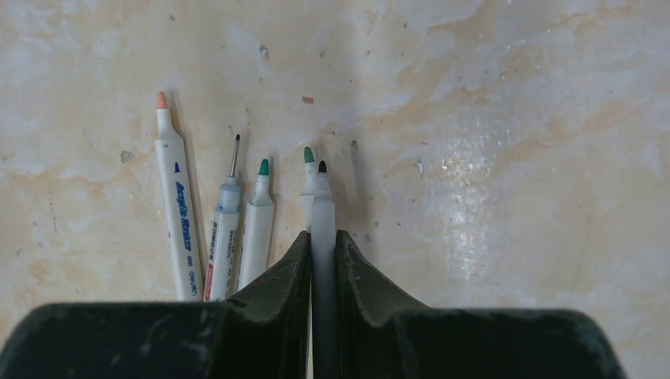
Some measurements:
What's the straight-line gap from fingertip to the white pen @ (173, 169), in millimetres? 76 mm
